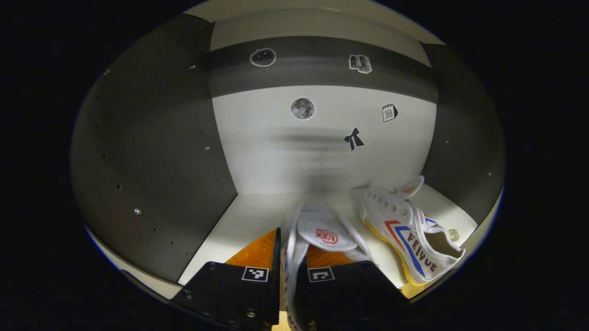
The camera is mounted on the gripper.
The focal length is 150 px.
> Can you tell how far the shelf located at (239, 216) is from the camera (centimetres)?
24 cm
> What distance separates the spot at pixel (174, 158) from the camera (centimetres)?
14 cm
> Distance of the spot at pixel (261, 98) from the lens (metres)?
0.21 m
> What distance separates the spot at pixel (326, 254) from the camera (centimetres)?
9 cm
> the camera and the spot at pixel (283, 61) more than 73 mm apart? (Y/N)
Y
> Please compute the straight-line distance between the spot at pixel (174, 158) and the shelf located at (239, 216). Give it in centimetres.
16 cm
